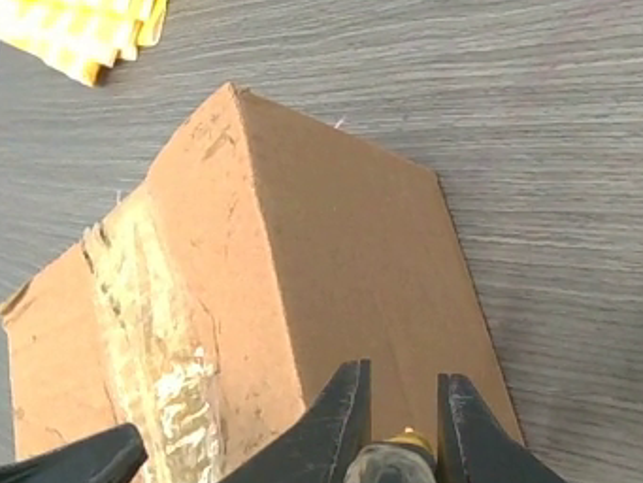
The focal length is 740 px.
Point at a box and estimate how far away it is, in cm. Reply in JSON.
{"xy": [278, 251], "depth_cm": 21.0}
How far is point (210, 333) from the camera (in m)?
0.226
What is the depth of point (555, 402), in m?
0.261
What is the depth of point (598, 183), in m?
0.261
